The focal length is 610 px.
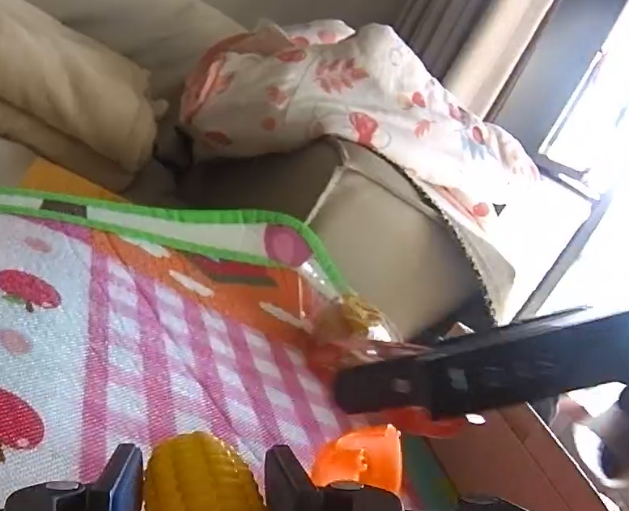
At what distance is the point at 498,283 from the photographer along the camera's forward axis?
1.797ft

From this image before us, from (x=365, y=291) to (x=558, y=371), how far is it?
0.394 m

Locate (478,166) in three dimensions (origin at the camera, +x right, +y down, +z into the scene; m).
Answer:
(0.179, -0.097, 0.640)

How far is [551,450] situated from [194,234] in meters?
0.290

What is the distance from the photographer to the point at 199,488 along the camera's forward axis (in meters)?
0.125

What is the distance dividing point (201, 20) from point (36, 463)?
983mm

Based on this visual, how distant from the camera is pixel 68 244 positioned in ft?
0.983

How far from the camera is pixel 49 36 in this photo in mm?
595

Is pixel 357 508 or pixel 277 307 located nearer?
pixel 357 508

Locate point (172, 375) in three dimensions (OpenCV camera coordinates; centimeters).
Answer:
(-6.2, 5.2, 25.7)

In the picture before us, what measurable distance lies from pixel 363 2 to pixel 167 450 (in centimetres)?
130.0

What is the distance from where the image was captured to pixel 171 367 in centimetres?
26.1

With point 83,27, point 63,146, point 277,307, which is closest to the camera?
point 277,307

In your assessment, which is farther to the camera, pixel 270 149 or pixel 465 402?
pixel 270 149

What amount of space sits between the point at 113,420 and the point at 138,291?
117 millimetres

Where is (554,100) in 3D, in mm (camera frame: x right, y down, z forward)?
(505, -322, 1161)

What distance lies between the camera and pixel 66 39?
0.626m

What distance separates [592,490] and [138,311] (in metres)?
0.251

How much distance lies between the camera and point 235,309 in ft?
1.235

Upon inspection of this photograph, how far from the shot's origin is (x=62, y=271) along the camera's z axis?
27.2cm

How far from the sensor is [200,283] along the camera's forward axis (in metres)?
0.378

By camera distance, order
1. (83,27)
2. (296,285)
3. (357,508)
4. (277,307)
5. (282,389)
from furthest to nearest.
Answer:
1. (83,27)
2. (296,285)
3. (277,307)
4. (282,389)
5. (357,508)

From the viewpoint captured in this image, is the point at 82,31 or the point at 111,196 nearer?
the point at 111,196
